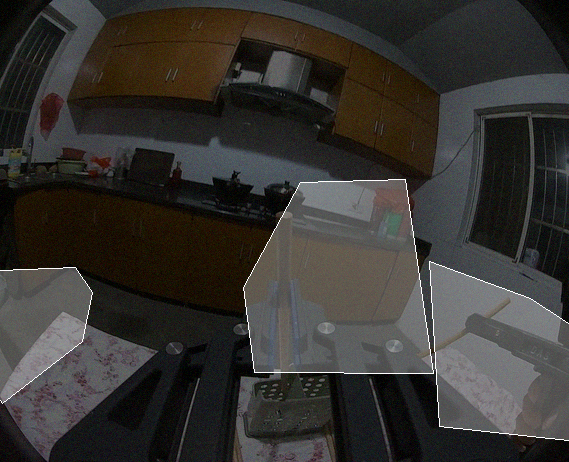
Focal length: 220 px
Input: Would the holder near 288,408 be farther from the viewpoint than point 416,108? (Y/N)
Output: N
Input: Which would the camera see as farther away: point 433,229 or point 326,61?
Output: point 433,229
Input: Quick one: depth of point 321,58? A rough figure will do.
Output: 1.4 m
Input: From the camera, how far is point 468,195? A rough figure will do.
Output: 1.3 m
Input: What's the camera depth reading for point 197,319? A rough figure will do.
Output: 1.4 m
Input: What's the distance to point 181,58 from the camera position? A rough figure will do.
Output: 1.2 m
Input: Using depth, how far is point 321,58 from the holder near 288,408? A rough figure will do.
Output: 2.0 m
